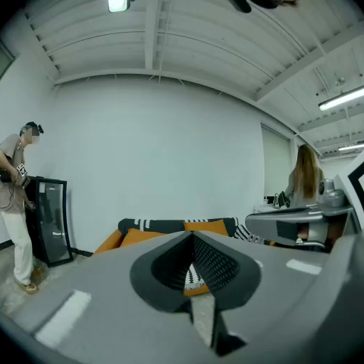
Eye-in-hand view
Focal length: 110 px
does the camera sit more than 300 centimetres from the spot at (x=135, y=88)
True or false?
False.
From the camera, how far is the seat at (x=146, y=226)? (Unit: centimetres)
It's 121.7 centimetres away.
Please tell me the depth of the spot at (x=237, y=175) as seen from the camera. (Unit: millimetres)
I'd say 1517 millimetres.
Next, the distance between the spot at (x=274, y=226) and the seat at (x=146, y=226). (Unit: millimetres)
Around 1335 millimetres.
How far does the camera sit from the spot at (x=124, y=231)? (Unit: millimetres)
1137 millimetres or so.
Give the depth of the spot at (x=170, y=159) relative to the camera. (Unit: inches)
The spot at (x=170, y=159) sits about 53.7 inches away.
